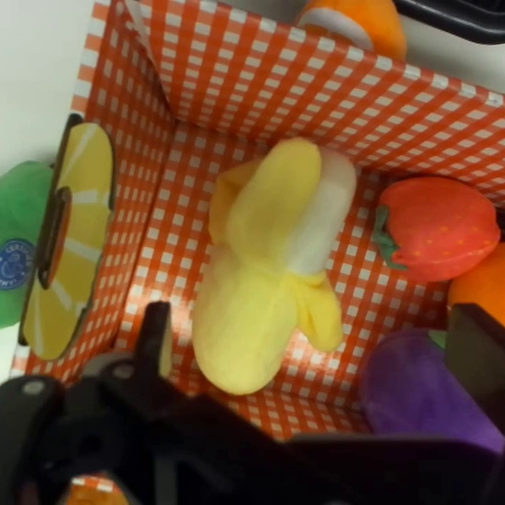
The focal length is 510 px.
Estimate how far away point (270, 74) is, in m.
0.198
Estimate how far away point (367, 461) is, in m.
0.090
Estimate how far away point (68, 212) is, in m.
0.168
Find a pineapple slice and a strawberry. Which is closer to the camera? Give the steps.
Pineapple slice: at (75, 239), depth ≈ 16.2 cm
Strawberry: at (437, 229), depth ≈ 23.1 cm
Depths: 16.2 < 23.1
Answer: pineapple slice
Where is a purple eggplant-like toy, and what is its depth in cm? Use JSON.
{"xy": [416, 393], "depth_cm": 23.4}
